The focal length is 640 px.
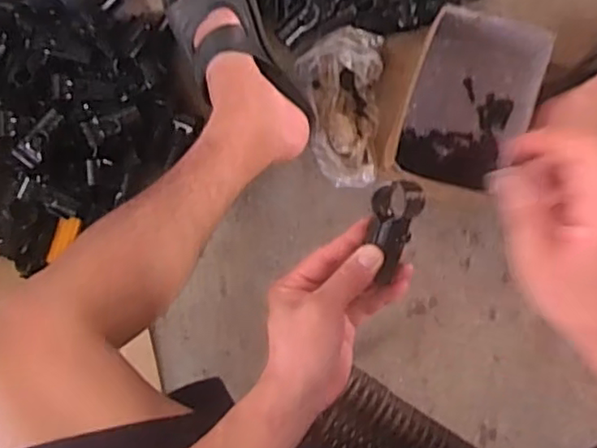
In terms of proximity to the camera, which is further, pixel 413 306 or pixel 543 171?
pixel 413 306

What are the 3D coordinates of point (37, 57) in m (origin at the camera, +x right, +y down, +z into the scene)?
(-0.340, -0.218, 0.819)

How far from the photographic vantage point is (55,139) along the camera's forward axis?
81.0 cm

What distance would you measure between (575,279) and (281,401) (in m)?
0.223

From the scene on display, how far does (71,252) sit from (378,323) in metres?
0.414

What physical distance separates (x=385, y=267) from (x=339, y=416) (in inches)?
7.66

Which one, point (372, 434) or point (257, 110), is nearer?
point (372, 434)

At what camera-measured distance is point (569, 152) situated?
0.408 meters

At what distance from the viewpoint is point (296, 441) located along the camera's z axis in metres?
0.508

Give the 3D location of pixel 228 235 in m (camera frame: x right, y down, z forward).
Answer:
(-0.095, 0.016, 0.865)

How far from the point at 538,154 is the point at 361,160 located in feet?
1.376

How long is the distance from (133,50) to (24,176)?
215mm

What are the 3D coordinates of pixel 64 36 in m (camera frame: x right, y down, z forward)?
(-0.308, -0.247, 0.831)

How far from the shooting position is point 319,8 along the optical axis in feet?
2.722

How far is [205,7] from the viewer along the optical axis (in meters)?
0.799

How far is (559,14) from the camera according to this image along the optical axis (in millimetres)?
864

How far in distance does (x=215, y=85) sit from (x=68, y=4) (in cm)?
25.3

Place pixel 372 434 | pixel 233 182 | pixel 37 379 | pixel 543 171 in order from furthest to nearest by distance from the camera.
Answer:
pixel 233 182 > pixel 372 434 > pixel 37 379 > pixel 543 171

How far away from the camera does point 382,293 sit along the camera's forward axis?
542mm

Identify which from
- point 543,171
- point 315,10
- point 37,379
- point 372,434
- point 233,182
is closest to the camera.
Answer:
point 543,171

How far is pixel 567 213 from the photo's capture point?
411 mm

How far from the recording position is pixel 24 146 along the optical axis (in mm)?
791
